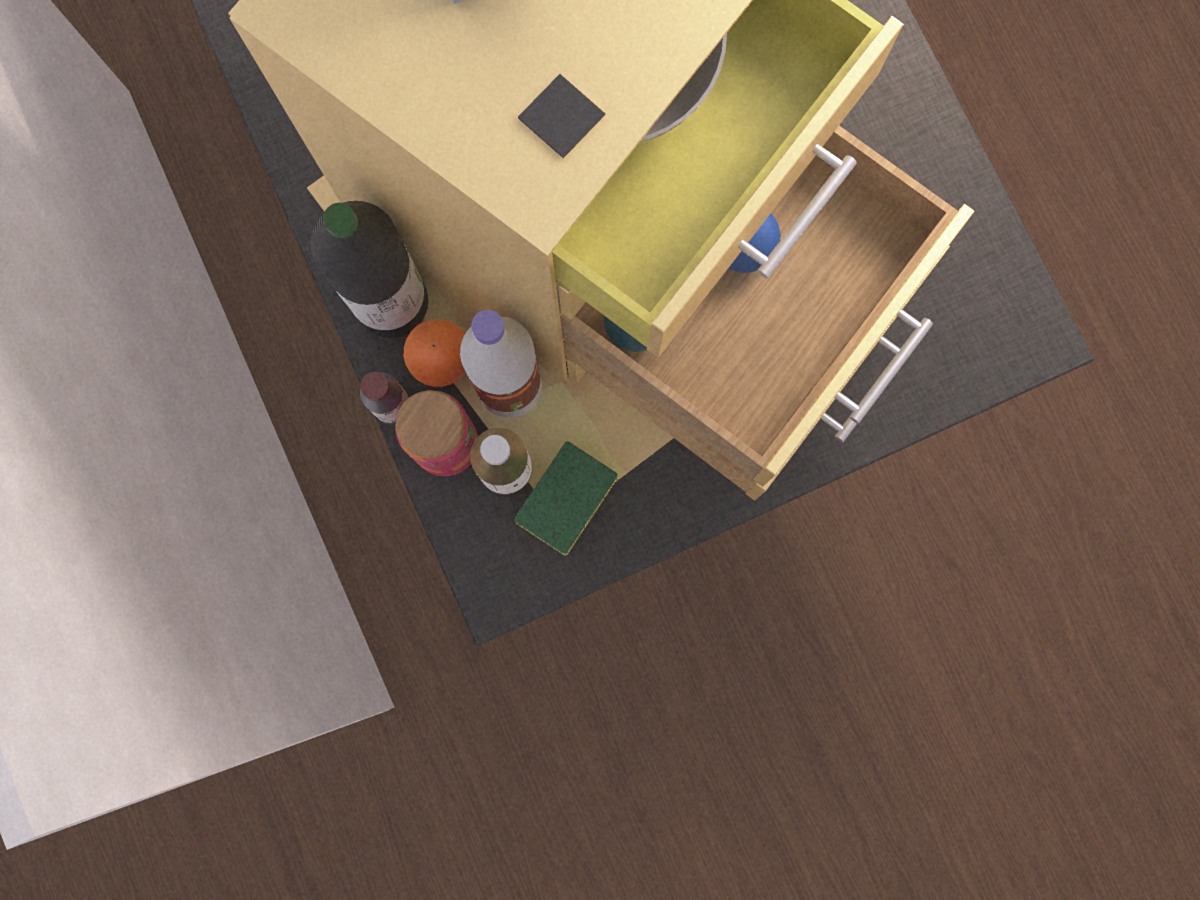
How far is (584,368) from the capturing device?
139.4 centimetres

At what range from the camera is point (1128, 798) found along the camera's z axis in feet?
7.717

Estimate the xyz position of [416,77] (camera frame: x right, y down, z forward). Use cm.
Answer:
(-14.5, -29.4, 101.9)

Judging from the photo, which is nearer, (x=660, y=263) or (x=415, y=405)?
(x=660, y=263)

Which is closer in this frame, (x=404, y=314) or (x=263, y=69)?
(x=263, y=69)

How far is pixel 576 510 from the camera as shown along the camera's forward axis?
1461mm

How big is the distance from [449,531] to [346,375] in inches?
41.20

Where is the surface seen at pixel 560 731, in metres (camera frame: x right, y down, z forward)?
(-0.073, 0.517, 2.368)

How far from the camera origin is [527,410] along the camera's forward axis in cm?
149.7

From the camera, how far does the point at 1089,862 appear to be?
233.6 cm

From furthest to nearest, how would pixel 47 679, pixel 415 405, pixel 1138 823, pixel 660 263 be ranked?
pixel 1138 823
pixel 415 405
pixel 660 263
pixel 47 679

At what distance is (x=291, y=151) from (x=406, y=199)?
43.7cm

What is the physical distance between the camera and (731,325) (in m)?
1.304

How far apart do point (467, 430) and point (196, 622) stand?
373 millimetres

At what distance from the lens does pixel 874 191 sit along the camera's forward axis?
1.309m

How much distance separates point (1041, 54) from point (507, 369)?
173.2 cm

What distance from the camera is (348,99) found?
1.016m
